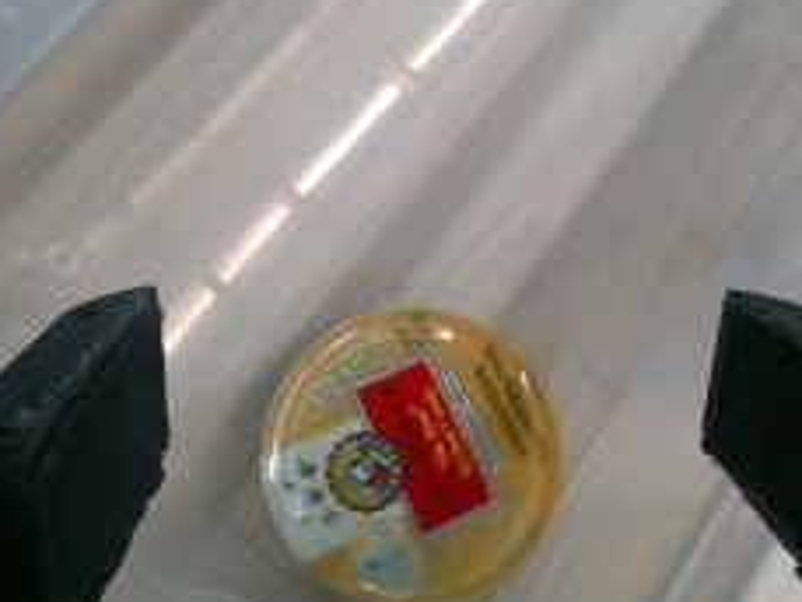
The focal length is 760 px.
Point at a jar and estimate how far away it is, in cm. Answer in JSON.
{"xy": [411, 463], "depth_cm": 17.7}
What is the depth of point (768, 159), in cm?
23.0
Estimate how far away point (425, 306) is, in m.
0.216
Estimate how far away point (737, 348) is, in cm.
9.3
